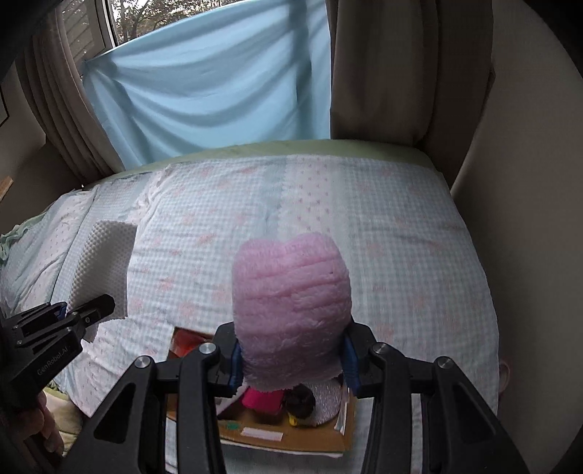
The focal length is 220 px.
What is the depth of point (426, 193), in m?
0.573
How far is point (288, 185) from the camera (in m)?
0.635
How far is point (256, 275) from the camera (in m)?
0.092
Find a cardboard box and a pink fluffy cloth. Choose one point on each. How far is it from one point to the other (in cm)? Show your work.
Cardboard box: pixel (310, 435), depth ≈ 26.5 cm
Pink fluffy cloth: pixel (291, 298), depth ≈ 8.8 cm
Offset in the image plane ≈ 28.4 cm
Depth offset = 26.5 - 8.8 = 17.7 cm
Distance = √(offset in the image plane² + depth offset²) = √(28.4² + 17.7²) = 33.5 cm
